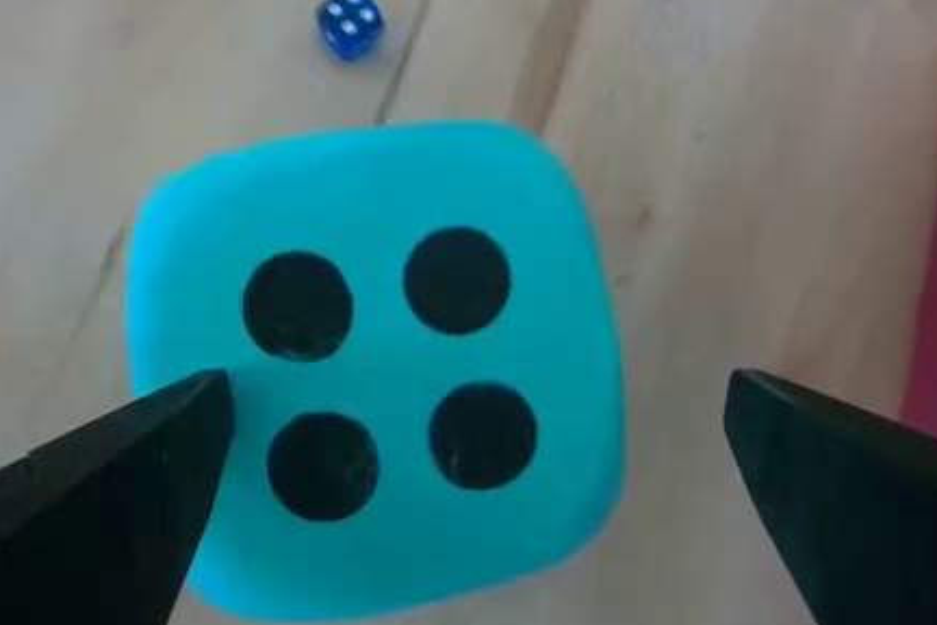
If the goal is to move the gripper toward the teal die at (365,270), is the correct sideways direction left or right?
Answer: left
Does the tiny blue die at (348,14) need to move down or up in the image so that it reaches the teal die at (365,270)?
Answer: down
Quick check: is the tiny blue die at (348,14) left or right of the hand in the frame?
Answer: left
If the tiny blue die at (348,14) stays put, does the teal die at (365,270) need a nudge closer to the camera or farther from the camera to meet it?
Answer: farther
